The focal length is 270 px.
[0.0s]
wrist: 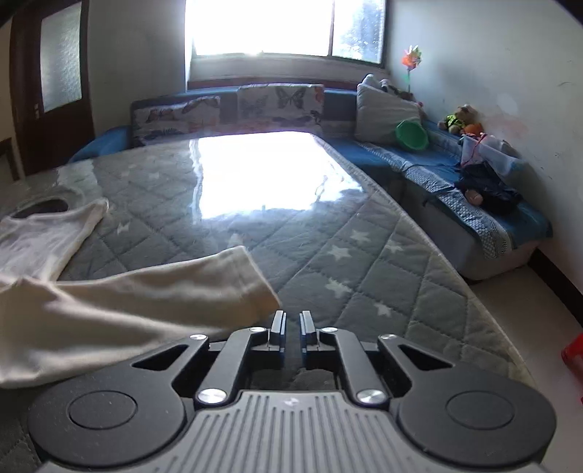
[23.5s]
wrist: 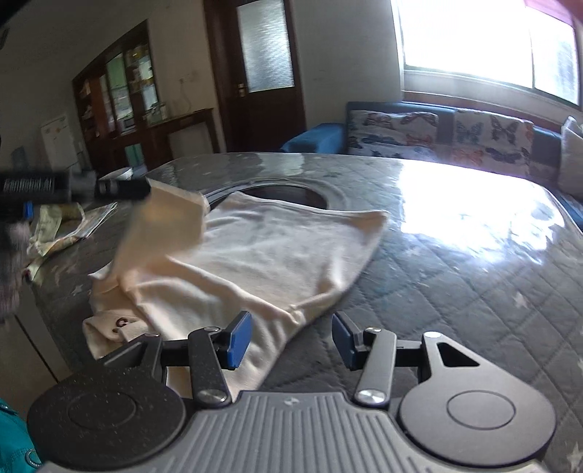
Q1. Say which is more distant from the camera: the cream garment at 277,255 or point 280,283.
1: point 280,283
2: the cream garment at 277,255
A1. 2: the cream garment at 277,255

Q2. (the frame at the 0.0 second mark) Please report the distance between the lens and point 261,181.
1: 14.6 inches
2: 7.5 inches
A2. 1: 14.6 inches

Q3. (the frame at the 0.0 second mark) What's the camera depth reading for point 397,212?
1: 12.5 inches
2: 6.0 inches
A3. 1: 12.5 inches

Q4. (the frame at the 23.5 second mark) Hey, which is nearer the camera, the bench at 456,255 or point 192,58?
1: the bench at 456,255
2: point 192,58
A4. 1: the bench at 456,255

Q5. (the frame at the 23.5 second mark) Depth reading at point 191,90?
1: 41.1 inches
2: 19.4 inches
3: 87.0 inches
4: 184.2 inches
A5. 3: 87.0 inches

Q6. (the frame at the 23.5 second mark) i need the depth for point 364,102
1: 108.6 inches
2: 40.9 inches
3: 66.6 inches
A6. 3: 66.6 inches

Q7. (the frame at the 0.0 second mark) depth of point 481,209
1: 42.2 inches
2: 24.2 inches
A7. 1: 42.2 inches

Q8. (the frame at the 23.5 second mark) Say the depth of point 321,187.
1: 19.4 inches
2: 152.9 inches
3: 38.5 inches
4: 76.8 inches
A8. 1: 19.4 inches

